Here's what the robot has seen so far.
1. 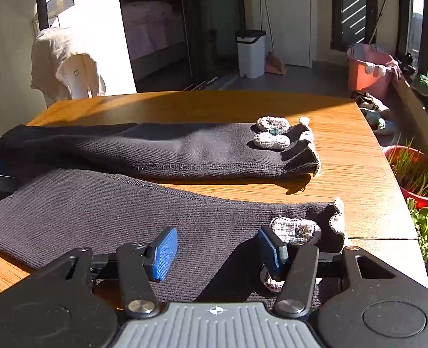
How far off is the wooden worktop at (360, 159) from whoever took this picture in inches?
9 inches
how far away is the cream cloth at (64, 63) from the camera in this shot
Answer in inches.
18 inches
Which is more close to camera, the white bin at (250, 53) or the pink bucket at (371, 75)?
The pink bucket
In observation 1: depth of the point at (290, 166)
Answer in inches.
8 inches
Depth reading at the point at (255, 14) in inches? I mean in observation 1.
82 inches
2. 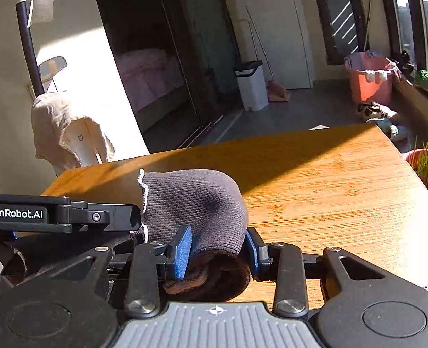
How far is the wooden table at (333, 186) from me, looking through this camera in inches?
9 inches
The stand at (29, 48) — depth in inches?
18 inches
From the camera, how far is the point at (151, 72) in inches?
80 inches
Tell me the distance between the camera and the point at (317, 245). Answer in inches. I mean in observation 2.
7 inches
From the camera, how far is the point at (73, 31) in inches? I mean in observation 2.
29 inches
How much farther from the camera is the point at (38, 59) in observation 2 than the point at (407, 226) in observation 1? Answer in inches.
18 inches
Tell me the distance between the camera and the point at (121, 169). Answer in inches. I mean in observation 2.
16 inches
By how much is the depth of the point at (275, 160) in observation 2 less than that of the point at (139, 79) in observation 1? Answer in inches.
65 inches
